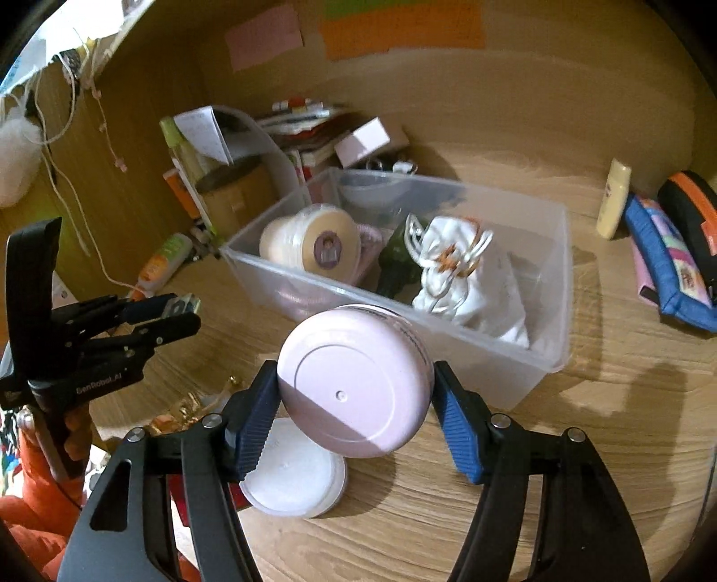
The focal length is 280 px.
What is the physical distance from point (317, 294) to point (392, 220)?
0.169 meters

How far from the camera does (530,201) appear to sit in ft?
0.622

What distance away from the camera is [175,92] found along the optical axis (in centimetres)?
30.6

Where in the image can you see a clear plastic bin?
(551, 277)

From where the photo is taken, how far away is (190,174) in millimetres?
303

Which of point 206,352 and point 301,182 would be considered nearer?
point 206,352

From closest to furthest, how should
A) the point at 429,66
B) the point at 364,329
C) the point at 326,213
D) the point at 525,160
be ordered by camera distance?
the point at 364,329, the point at 326,213, the point at 429,66, the point at 525,160

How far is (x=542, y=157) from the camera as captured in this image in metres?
0.258

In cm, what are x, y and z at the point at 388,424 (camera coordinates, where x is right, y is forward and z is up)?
(1.2, 8.8, -4.4)

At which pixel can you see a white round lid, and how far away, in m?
(295,475), 0.128 m

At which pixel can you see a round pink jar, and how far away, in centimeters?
(353, 381), 9.2 centimeters

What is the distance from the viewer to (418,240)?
0.666 feet

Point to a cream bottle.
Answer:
[614, 199]

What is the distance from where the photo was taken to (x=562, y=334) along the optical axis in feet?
0.348

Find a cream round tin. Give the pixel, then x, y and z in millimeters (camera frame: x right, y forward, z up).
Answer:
[313,244], at (-28, 192, 38)

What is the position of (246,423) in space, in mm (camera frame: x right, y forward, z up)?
(-32, 73, -38)

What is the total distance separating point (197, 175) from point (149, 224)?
0.424 ft

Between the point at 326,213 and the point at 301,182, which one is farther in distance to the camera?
the point at 301,182

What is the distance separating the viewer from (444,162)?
331 mm

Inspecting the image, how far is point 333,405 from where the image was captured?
0.096 metres

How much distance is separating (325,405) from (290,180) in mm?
306

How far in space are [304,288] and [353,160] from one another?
0.205 m
